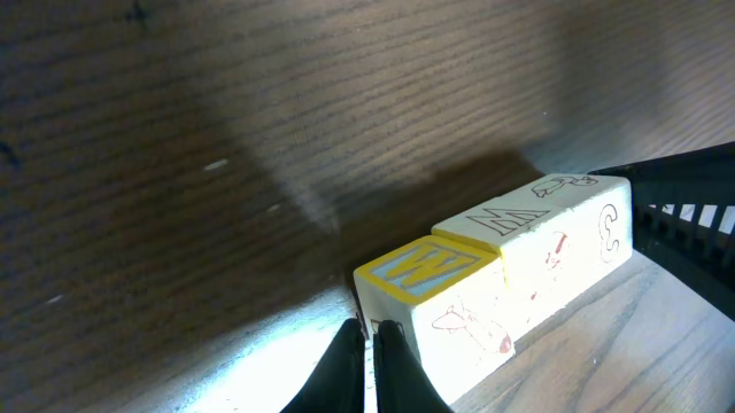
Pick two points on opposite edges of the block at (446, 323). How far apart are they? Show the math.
Actual size ≈ 4.0 cm
Edges: (409, 244), (475, 383)
Size in pixels = √((475 - 409)² + (383 - 244)²) = 154 px
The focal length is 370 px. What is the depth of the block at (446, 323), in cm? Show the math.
Distance from the camera = focal length · actual size / size in pixels = 370 · 4.0 / 154 = 9.6 cm
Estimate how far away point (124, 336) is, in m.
0.086
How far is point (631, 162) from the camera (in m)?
0.171
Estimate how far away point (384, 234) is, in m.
0.115
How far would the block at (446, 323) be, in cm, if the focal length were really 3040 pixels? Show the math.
Distance from the camera = focal length · actual size / size in pixels = 3040 · 4.0 / 154 = 79.0 cm
